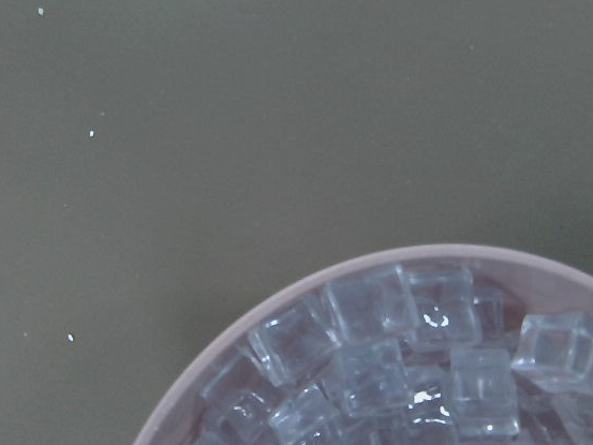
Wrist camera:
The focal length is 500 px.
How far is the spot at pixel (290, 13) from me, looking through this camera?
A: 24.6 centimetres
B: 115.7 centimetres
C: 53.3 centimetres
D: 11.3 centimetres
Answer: A
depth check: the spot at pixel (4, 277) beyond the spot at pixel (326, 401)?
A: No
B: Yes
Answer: B
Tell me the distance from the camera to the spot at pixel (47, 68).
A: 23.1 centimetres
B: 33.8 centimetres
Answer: A
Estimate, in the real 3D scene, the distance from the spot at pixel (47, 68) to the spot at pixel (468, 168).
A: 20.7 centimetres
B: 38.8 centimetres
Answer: A
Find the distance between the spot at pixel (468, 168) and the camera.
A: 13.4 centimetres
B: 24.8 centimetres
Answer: B
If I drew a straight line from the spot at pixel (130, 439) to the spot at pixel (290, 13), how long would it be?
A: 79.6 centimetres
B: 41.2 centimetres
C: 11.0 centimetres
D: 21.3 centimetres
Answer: D
